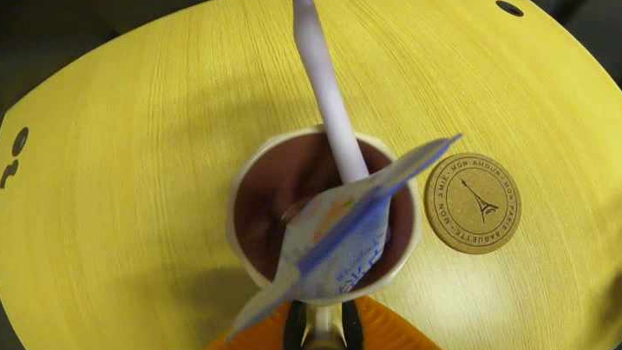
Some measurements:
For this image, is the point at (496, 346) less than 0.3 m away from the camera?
Yes.
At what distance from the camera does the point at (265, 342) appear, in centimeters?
9.0 cm.
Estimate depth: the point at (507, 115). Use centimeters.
22.8 cm.
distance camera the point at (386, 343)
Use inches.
3.4 in.
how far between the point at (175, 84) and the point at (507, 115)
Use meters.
0.351 m.
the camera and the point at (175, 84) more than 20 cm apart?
Yes.
